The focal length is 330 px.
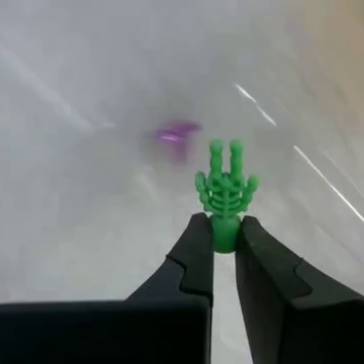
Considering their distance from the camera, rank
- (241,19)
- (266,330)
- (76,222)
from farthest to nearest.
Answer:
(76,222) → (241,19) → (266,330)

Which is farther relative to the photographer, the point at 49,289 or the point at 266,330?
the point at 49,289

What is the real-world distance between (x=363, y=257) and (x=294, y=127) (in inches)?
3.20

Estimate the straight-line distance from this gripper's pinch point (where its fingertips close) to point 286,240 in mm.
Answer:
73

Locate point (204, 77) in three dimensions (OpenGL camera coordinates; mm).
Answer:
(11, 48, -151)

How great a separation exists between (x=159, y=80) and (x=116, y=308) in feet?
0.431

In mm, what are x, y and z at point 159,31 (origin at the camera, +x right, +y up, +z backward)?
(-10, 67, -147)

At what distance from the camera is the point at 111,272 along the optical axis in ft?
0.571

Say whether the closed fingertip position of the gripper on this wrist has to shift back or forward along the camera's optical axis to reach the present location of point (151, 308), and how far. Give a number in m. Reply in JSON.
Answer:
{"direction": "back", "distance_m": 0.073}

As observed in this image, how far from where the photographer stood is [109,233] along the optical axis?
169mm

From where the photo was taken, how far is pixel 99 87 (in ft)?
0.501

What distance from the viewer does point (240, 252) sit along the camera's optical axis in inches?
3.57

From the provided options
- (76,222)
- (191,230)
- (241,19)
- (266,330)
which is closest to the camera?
(266,330)

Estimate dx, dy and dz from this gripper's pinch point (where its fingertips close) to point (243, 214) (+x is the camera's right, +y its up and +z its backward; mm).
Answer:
(14, 1, -57)

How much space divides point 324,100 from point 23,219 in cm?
15.8

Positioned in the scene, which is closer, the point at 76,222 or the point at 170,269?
the point at 170,269

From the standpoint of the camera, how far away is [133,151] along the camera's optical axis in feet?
0.523

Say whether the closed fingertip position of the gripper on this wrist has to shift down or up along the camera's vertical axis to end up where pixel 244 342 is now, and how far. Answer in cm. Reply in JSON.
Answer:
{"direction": "down", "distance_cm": 7.3}

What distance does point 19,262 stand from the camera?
0.568 feet

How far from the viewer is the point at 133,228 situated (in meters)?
0.168

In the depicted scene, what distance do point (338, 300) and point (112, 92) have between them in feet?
0.424

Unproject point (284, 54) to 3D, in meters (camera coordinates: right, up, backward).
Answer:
(0.048, 0.059, -0.148)

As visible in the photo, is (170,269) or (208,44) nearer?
(170,269)

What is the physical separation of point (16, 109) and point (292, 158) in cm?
13.3

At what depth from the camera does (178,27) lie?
14.7 cm

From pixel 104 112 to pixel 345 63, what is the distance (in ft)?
0.378

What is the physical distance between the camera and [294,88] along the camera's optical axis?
0.498 ft
